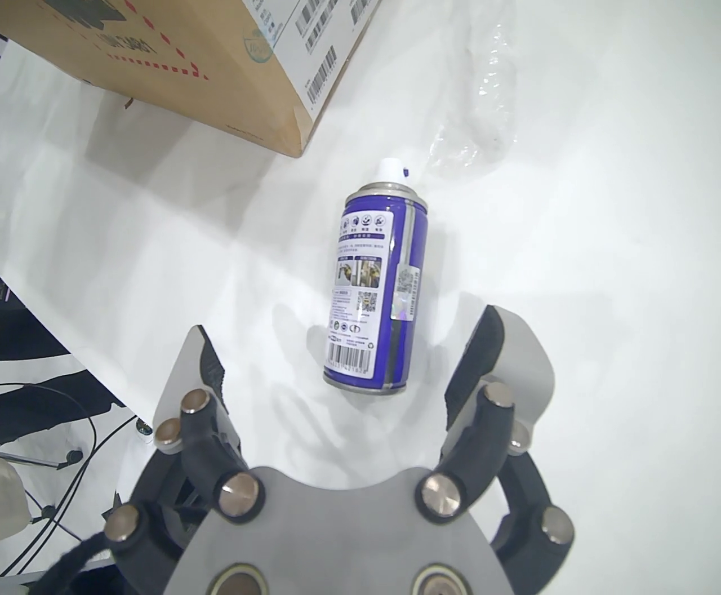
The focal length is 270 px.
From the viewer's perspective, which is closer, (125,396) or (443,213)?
(443,213)

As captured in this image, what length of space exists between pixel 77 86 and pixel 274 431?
1.350 feet

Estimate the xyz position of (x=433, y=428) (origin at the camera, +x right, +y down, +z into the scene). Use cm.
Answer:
(4.7, 7.5, 15.9)

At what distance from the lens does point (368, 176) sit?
0.564 feet

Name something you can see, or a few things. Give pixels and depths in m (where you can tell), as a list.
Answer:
- blue spray can (374,294): 0.130 m
- crumpled clear plastic wrap (479,113)

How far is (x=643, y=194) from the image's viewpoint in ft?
0.426

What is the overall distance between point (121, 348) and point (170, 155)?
169 mm

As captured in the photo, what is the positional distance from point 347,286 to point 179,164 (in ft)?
0.626

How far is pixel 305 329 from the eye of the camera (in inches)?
7.19

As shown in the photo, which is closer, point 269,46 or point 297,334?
point 269,46

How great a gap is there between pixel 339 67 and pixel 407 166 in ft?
0.260

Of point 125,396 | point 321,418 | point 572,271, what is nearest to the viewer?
point 572,271

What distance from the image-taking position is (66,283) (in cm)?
25.0

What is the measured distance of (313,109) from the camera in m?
0.164

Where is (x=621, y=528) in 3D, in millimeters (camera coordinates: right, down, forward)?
(146, 122, 131)

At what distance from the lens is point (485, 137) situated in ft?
0.499

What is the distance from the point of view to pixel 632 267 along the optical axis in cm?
13.2

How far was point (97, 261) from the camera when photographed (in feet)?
0.779
